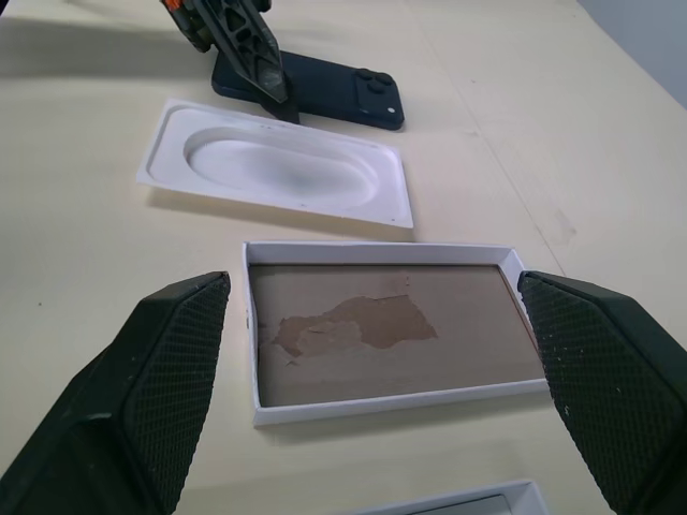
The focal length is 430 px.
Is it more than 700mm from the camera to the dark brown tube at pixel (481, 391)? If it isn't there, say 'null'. null
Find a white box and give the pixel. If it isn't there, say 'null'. (375, 327)
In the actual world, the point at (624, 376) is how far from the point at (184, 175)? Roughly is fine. 247mm
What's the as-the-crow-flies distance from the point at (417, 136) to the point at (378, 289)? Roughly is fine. 171mm
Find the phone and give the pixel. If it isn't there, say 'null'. (322, 90)
